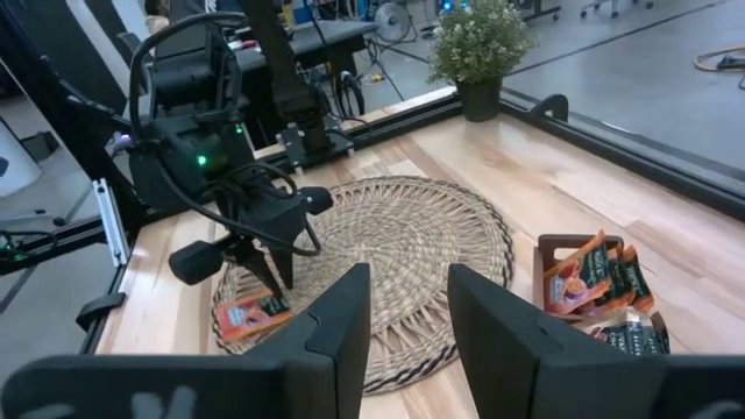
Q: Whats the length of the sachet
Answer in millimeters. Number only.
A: 78
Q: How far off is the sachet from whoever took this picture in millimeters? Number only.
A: 430
